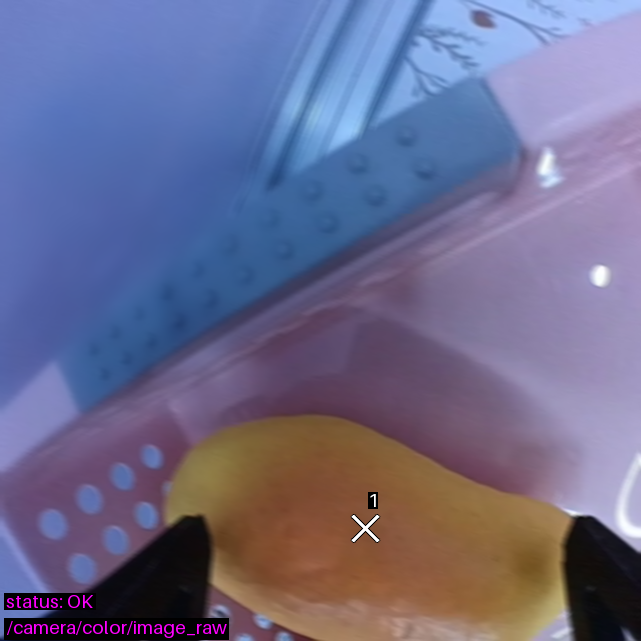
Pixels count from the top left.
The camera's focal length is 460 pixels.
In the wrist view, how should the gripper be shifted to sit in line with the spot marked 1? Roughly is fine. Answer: 5mm to the left, then 3mm up.
